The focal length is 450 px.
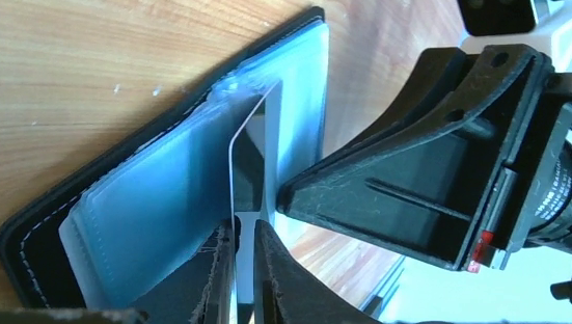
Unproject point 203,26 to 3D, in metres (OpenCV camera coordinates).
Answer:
(-0.025, -0.040, 0.133)

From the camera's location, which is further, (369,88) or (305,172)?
(369,88)

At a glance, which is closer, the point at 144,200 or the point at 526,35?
the point at 144,200

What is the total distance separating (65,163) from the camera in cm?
9.9

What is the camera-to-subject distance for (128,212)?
0.374 feet

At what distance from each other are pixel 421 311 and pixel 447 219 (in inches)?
24.59

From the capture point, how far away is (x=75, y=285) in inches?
3.98

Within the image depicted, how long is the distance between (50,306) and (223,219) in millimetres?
68

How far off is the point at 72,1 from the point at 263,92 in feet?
0.236

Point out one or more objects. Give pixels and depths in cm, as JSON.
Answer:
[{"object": "credit card", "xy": [255, 160], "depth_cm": 15.3}]

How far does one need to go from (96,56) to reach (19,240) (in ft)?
0.144

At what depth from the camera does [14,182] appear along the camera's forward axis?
8.8cm

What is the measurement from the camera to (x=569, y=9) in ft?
0.733

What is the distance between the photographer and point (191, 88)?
135mm

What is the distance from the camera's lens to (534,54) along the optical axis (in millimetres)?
195

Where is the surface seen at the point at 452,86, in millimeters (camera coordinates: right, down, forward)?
(80, -37, 228)

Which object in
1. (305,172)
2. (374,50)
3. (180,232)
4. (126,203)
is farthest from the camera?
(374,50)

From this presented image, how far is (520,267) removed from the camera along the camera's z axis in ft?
2.278
